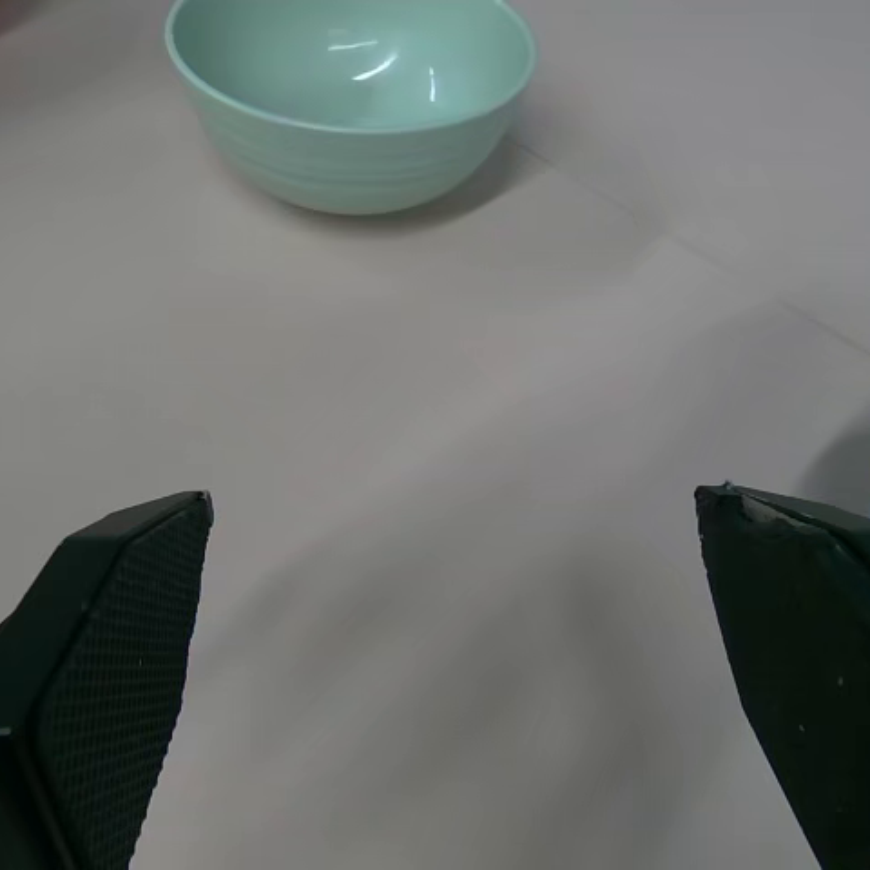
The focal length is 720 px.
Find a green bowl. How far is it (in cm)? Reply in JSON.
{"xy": [350, 95], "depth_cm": 29.5}
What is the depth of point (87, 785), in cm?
6.3
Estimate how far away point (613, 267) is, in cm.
28.0
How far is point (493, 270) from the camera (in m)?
0.272
